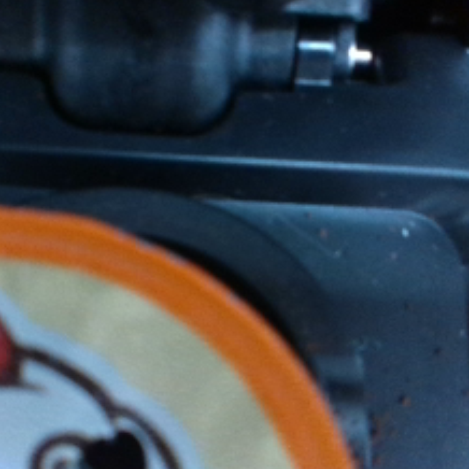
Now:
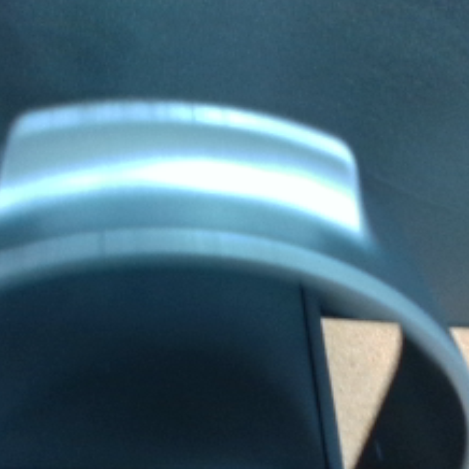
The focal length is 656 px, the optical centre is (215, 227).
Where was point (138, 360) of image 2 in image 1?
out of view
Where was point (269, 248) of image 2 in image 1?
moved
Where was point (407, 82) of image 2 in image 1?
out of view
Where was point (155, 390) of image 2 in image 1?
out of view
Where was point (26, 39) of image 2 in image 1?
out of view
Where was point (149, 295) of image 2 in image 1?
out of view
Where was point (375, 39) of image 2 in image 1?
out of view
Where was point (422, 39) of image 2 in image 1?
out of view
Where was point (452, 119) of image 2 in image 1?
out of view
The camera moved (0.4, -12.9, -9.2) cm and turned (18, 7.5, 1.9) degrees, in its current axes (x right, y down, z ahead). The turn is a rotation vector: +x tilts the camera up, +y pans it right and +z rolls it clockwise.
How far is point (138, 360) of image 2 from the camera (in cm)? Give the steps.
Match in image 1: out of view, so can't triangulate
Estimated depth ≈ 20.0 cm
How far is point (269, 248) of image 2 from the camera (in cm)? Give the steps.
Match in image 1: it moved, so can't triangulate
Estimated depth ≈ 8.7 cm
